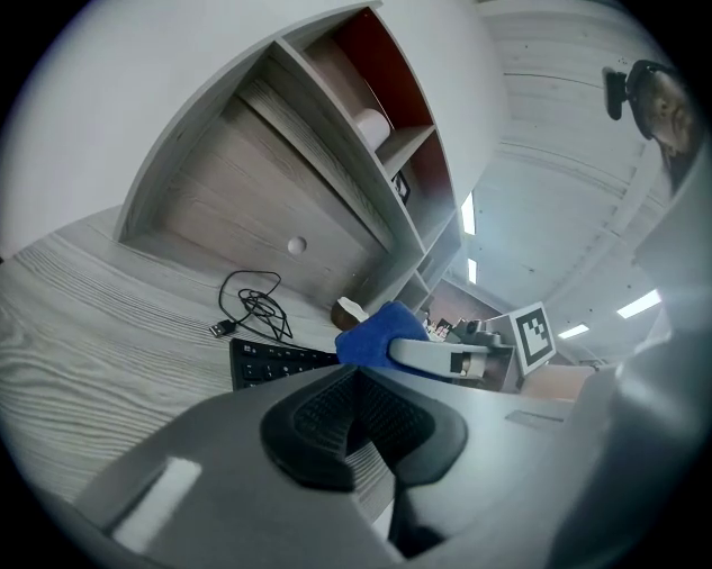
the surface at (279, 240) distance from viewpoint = 38 cm
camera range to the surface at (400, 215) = 41 cm
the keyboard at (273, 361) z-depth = 15 cm
